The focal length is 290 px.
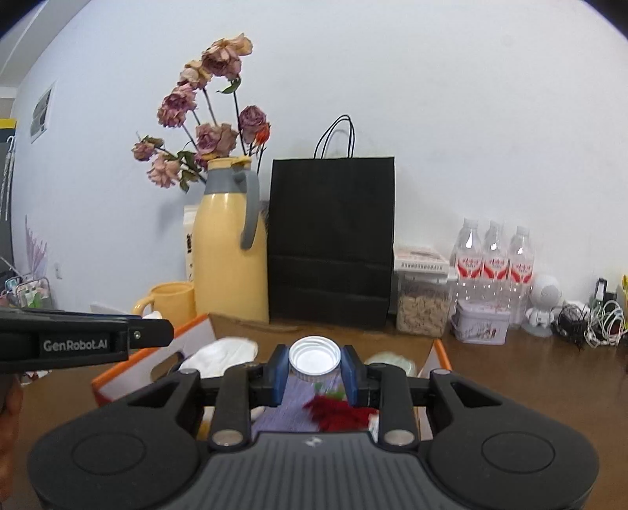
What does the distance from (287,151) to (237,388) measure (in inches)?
25.73

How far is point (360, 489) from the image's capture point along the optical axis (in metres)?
0.041

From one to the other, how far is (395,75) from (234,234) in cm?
50.4

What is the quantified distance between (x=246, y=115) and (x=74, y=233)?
1116 millimetres

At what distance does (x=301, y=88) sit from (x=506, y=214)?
0.555 meters

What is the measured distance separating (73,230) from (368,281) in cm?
131.7

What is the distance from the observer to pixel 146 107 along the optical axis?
72.9cm

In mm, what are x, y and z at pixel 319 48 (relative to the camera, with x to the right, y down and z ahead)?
(10, -576, 545)

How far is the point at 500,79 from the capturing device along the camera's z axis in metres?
0.441

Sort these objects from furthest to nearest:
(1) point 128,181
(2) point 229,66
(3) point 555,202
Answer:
1. (1) point 128,181
2. (3) point 555,202
3. (2) point 229,66

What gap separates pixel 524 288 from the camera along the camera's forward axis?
497mm

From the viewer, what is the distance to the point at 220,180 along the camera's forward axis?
44.9 centimetres

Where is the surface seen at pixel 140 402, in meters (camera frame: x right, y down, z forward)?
(-0.051, 0.035, 0.070)

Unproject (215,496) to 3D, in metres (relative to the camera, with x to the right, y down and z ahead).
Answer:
(-0.017, 0.036, 0.038)

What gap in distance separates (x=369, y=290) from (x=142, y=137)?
2.850ft

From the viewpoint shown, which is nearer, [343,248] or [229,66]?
[229,66]

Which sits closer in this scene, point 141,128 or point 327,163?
point 327,163

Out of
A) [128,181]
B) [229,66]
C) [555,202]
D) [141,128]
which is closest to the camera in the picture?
[229,66]

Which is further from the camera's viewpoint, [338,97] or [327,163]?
[338,97]

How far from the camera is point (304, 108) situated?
0.599 m

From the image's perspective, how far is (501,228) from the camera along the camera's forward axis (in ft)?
1.711

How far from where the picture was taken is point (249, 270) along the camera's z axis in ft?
1.564

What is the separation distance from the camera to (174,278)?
0.826 m
